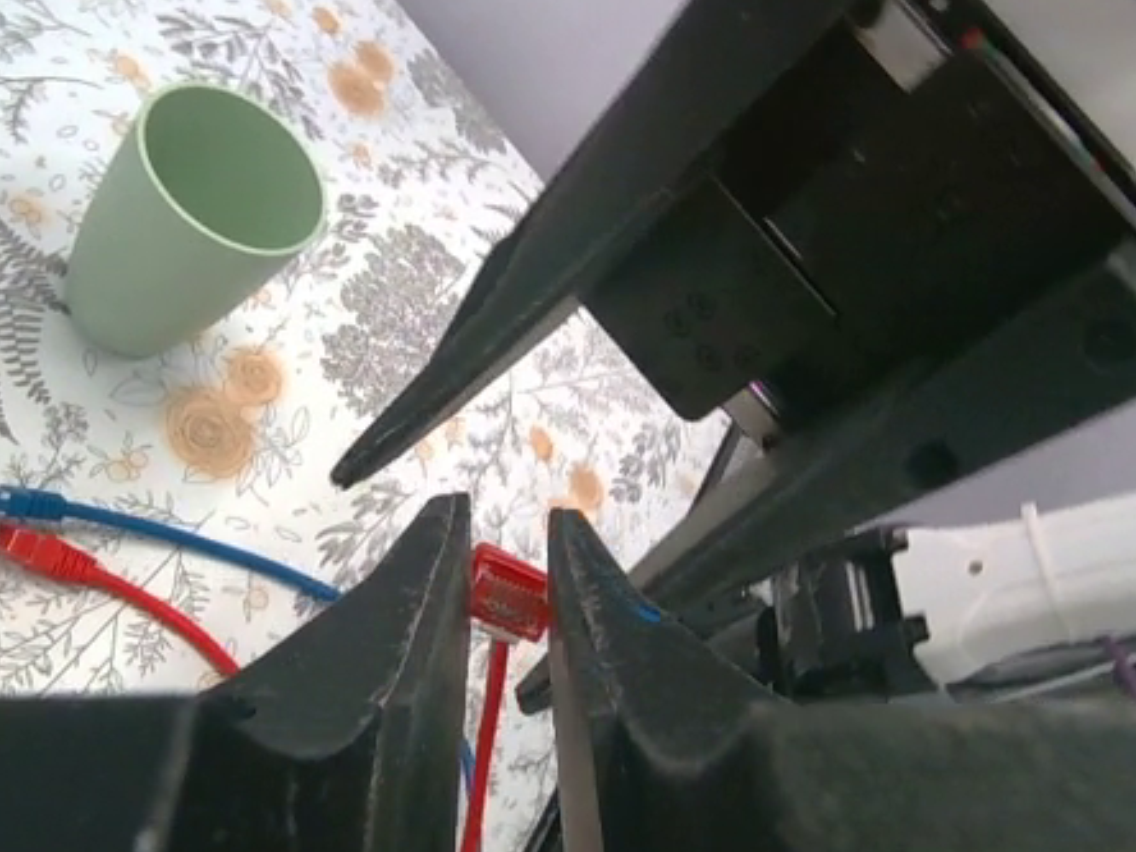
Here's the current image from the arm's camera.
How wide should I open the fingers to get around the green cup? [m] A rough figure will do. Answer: roughly 0.07 m
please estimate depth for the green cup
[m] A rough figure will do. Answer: roughly 0.37 m
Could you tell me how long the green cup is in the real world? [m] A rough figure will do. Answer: roughly 0.12 m
